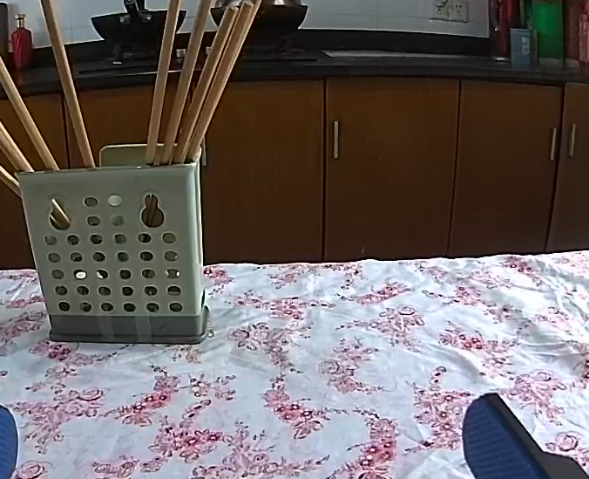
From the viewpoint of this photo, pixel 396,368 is 0.38 metres away.
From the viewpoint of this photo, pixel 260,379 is 0.37 metres away.
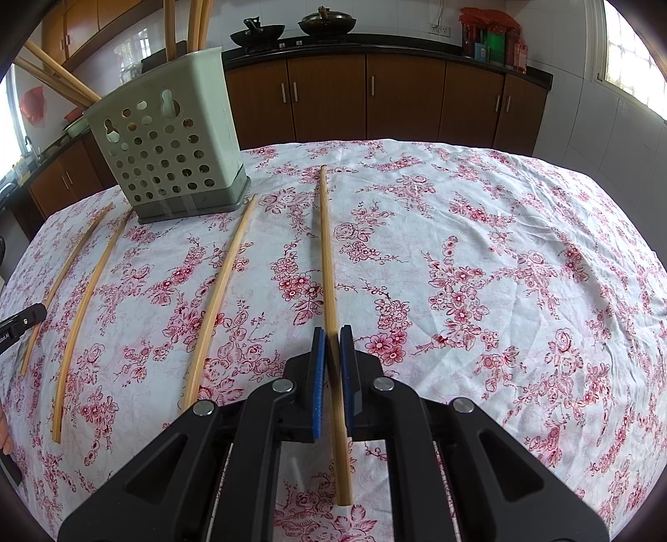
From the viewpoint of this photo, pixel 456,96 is 1.02 metres away.
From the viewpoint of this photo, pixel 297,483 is 0.08 metres away.
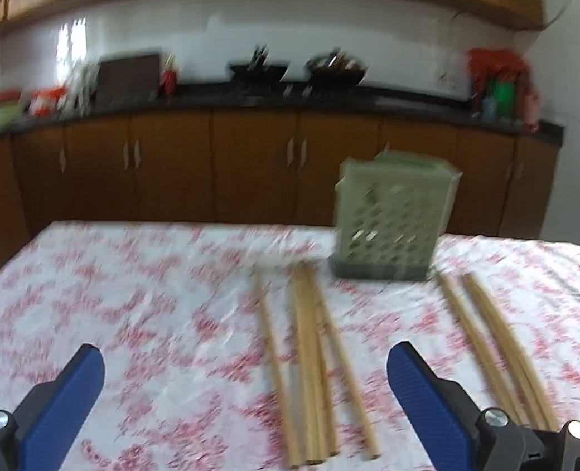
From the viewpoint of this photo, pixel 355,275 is 0.41 metres away.
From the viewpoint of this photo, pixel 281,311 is 0.34 metres away.
